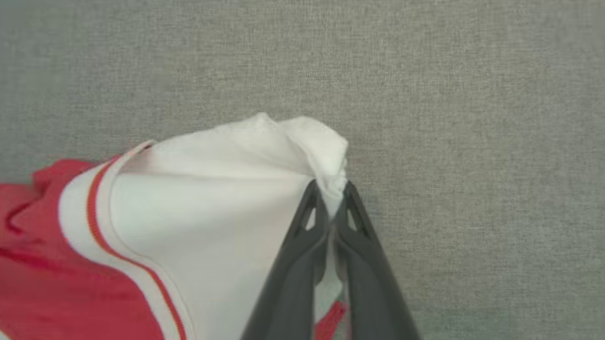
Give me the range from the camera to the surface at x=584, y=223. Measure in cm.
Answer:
Approx. 16 cm.
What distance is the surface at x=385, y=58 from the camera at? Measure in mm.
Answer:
Approx. 178 mm.
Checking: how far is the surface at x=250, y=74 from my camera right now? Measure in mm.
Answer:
Approx. 186 mm.
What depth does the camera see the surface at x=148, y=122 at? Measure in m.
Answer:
Approx. 0.19 m.
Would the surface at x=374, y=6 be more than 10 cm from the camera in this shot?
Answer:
Yes.
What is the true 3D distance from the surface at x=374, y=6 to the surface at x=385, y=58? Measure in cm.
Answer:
Approx. 3 cm.
